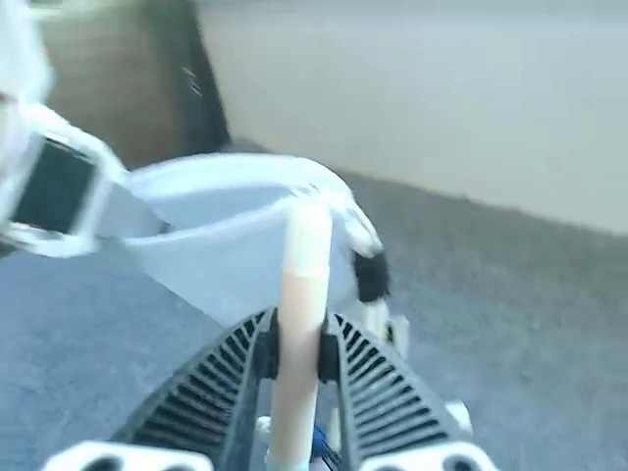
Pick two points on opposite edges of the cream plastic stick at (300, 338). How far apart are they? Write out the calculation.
True span ~ 1.1 cm
Endpoints: (280, 336), (319, 340)
Apparent span = sqrt((319 - 280)**2 + (340 - 336)**2) = 39 px
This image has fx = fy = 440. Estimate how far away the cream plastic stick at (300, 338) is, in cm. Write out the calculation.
Depth = focal length * true span / apparent span = 440 * 1.1 / 39 = 12.4 cm
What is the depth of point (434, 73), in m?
0.498
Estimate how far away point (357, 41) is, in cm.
53.9
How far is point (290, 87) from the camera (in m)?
0.650
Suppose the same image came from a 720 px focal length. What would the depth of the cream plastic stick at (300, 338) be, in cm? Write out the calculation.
Depth = focal length * true span / apparent span = 720 * 1.1 / 39 = 20.3 cm
